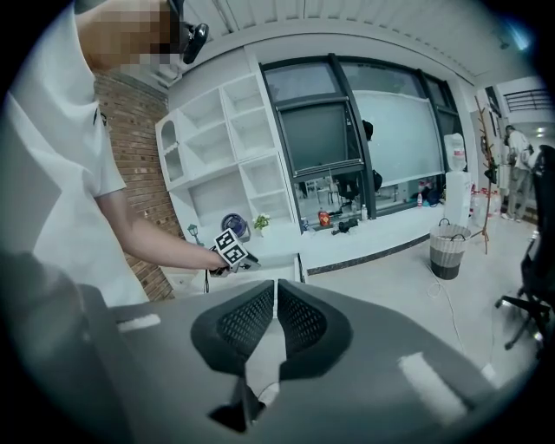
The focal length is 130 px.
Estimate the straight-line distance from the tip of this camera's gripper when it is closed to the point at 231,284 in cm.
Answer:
65.7

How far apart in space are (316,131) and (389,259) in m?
1.68

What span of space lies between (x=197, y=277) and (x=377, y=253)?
1.69 m

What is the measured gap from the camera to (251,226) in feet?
3.52

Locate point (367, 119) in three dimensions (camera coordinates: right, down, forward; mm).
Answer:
(1079, -1179, 1174)

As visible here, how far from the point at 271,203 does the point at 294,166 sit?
563 mm

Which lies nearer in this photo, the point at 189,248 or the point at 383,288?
the point at 189,248

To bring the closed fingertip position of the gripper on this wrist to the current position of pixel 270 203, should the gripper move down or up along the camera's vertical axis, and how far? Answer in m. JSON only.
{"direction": "up", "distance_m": 0.180}

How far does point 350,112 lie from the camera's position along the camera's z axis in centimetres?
112.8

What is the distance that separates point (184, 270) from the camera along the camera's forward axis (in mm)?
703

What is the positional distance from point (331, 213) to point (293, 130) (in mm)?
1110

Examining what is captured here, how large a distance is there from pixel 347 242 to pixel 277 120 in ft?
4.82

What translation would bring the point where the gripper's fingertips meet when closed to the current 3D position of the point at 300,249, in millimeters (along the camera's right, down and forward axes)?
(111, 93, 473)

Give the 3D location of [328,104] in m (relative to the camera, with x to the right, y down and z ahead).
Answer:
(0.587, -1.308, 1.187)

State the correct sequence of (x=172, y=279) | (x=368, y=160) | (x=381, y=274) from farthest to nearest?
(x=368, y=160), (x=381, y=274), (x=172, y=279)

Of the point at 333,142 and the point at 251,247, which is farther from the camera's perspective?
the point at 333,142

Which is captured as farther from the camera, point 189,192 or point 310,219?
point 310,219

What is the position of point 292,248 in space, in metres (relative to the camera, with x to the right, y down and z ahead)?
(0.070, 0.146, 0.599)

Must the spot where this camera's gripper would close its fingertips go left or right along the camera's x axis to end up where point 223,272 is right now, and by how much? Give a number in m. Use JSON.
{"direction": "left", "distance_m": 0.174}

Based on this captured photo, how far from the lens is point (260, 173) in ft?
3.72

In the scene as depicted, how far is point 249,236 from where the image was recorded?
835 mm

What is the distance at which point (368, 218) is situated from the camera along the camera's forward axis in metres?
1.44

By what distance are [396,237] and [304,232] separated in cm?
108.3

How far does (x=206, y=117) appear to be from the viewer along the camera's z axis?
3.163 feet

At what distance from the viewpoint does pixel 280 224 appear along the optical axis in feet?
3.17

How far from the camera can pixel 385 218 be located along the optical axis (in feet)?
4.42

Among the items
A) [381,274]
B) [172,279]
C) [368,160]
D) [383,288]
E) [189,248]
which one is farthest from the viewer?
[368,160]
